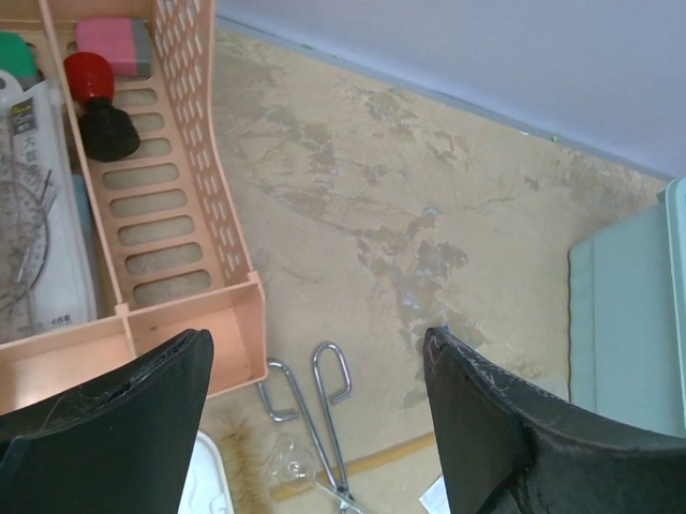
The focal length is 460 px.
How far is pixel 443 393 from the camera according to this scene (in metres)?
0.121

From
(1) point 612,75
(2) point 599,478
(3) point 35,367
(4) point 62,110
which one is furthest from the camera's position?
(1) point 612,75

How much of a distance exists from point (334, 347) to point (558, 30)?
15.05 inches

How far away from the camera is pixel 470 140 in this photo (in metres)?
0.533

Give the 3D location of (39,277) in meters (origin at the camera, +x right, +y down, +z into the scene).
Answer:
(-0.200, 0.014, 0.298)

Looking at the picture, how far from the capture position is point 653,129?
0.605 meters

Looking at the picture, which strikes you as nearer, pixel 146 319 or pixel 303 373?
pixel 146 319

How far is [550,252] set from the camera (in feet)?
1.754

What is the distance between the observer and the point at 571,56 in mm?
491

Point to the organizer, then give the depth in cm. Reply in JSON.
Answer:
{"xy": [239, 321], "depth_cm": 36.0}

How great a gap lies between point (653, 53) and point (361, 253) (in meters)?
0.377

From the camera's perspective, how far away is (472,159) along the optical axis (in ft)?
1.727

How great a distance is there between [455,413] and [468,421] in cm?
1.1

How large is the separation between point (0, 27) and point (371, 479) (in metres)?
0.461

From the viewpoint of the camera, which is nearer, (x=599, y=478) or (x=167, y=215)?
(x=599, y=478)

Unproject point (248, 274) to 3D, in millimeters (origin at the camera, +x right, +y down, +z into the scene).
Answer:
(-61, 11, 297)

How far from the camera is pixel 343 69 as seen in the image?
488mm

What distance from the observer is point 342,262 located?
16.74 inches
